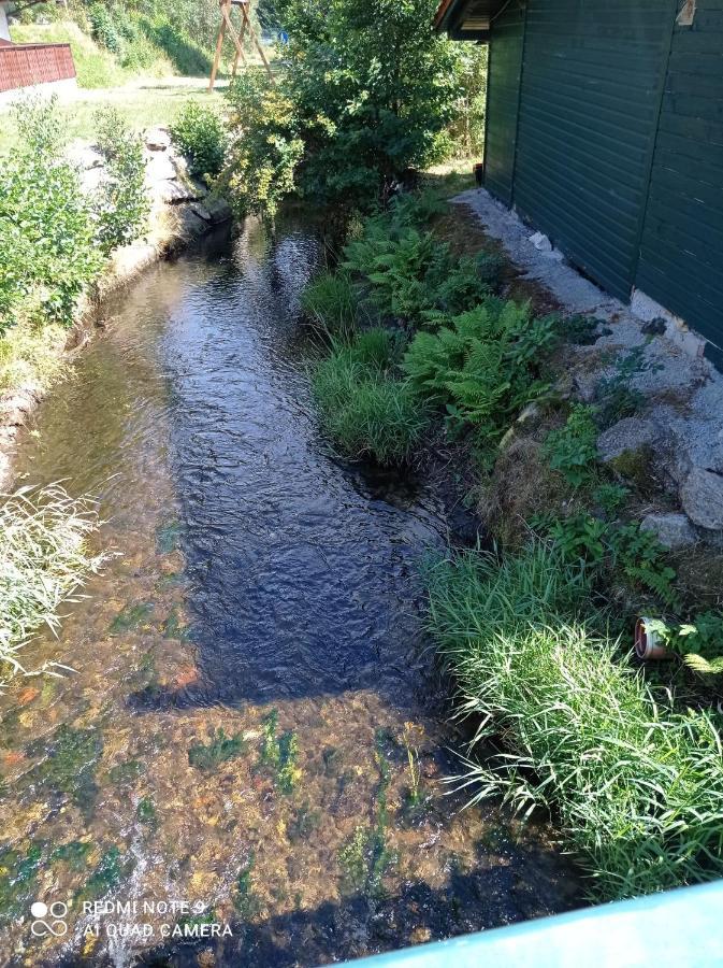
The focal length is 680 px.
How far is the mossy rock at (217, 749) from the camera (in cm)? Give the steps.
Edges: (189, 763), (243, 735)
Actual size ~ 39.8 cm
Size in the image = sqrt((243 - 189)**2 + (763 - 735)**2) = 61 px
Depth = focal length * actual size / size in the image = 680 * 39.8 / 61 = 443.7 cm
